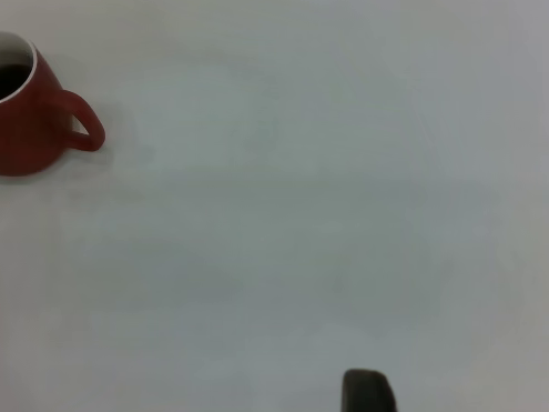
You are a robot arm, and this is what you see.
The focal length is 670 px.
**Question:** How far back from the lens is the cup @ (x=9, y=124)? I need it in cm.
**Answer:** It's about 51.0 cm away.

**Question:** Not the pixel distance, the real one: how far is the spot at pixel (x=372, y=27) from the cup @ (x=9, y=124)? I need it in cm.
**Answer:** My estimate is 34.8 cm.

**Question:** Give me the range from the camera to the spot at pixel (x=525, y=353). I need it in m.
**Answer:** Somewhere near 0.492 m.

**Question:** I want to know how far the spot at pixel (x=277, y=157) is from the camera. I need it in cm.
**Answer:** I'd say 57.9 cm.

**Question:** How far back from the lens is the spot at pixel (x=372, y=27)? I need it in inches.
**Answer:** 26.0 in.

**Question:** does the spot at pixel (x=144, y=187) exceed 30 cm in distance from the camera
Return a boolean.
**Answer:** True

